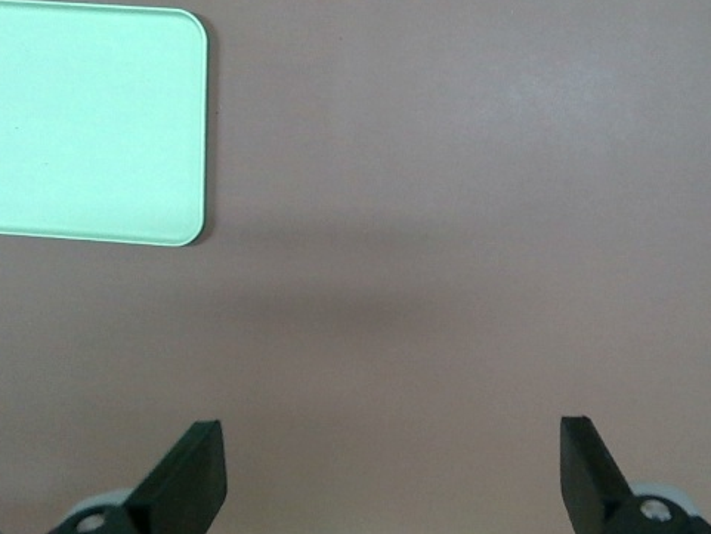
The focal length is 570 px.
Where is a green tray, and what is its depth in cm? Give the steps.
Pixel: (80, 98)
Opposite edges: (73, 237), (84, 5)
Apparent size = √((84 − 73)² + (237 − 5)²) = 232 px
Physical size ≈ 26.5 cm
Distance from the camera = focal length × physical size / apparent size = 570 × 26.5 / 232 = 65.1 cm
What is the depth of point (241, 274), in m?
0.668
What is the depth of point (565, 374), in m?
0.667
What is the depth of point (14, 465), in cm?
70.9
